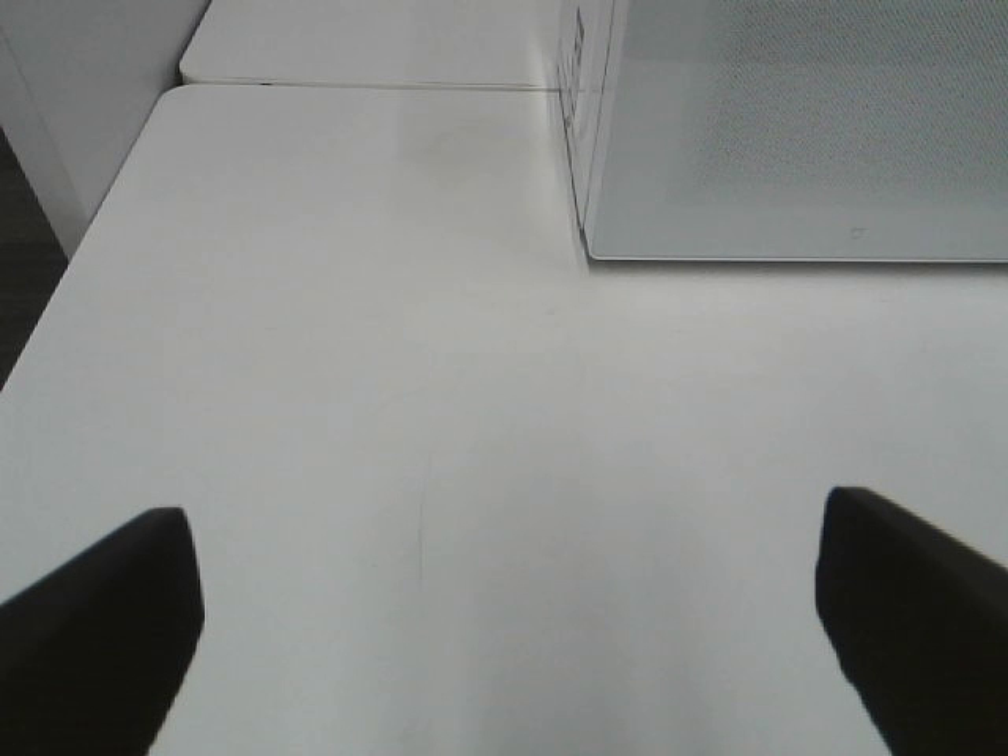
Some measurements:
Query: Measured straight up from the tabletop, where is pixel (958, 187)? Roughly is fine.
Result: 72 mm
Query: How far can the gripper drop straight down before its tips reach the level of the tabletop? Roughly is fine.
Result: 254 mm
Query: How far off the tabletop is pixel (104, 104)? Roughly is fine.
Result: 45 mm
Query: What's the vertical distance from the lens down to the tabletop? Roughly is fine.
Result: 364 mm
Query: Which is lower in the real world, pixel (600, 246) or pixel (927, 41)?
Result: pixel (600, 246)
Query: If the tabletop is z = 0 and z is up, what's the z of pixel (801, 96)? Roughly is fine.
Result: 137 mm
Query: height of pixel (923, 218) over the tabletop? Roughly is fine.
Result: 46 mm
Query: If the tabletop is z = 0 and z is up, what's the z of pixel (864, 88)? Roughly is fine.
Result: 141 mm
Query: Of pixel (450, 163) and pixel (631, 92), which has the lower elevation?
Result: pixel (450, 163)
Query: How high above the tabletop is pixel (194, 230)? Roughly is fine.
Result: 0 mm
